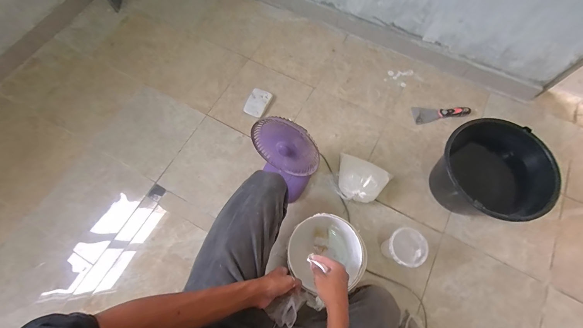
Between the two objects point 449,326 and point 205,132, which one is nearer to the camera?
point 449,326

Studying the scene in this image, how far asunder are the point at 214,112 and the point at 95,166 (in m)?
0.45

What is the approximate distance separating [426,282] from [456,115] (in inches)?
22.29

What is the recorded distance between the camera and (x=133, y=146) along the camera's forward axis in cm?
89.3

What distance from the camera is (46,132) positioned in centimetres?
93.4

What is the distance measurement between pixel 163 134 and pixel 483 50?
3.736 feet

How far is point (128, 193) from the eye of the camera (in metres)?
0.84

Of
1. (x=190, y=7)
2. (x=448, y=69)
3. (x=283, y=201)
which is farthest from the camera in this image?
(x=190, y=7)

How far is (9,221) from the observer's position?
0.85 metres

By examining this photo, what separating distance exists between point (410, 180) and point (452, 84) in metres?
0.43

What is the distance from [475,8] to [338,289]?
35.57 inches

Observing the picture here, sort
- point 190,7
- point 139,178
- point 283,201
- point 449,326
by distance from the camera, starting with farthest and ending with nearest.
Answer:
point 190,7 → point 139,178 → point 449,326 → point 283,201

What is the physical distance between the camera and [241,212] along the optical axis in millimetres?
557

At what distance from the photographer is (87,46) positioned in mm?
1083

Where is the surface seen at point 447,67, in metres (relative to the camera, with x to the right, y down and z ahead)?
(0.584, -0.362, 0.952)

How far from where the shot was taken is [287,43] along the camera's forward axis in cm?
100.0

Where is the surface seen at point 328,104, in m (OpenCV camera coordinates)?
(0.135, -0.219, 0.931)

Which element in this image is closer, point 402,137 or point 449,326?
point 449,326

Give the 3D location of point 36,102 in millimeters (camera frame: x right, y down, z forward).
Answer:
(-965, -232, 963)

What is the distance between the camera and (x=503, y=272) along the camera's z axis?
73.0cm

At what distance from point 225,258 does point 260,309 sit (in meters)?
0.12

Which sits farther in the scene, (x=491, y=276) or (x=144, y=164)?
(x=144, y=164)

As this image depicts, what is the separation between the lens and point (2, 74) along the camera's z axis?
96.7 cm
